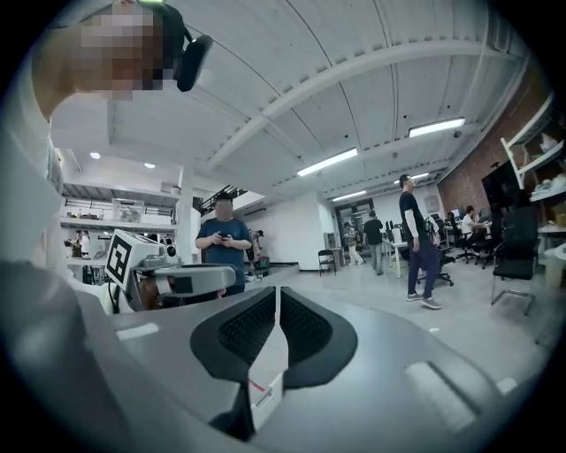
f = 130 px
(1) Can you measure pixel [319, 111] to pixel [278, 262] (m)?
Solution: 4.92 m
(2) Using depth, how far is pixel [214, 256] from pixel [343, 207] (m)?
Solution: 6.02 m
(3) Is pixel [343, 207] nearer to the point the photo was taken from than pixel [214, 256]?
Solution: No
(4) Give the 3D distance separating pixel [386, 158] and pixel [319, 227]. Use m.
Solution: 2.85 m
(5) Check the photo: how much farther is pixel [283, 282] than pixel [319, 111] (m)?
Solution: 1.96 m
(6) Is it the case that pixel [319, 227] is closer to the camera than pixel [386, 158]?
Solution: No
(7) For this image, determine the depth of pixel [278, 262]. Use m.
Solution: 5.26 m
